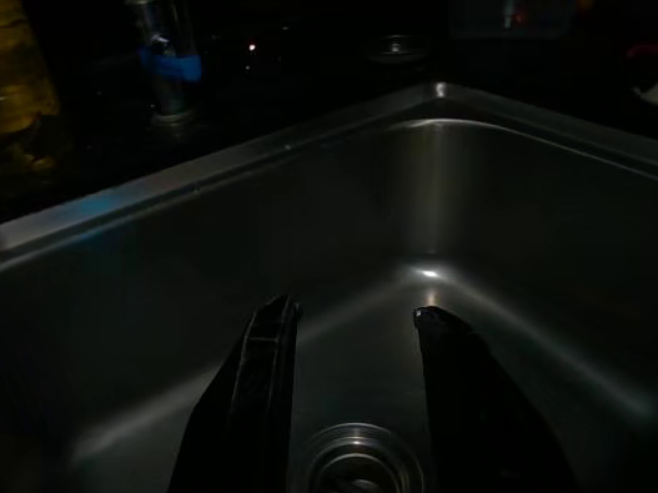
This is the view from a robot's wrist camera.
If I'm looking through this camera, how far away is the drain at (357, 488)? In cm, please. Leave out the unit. 40.6
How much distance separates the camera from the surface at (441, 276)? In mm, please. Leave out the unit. 527
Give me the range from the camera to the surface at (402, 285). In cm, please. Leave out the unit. 53.2
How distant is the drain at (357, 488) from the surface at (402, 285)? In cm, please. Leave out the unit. 20.8
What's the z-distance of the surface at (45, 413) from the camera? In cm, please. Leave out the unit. 37.3
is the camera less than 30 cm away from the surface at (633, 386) No.
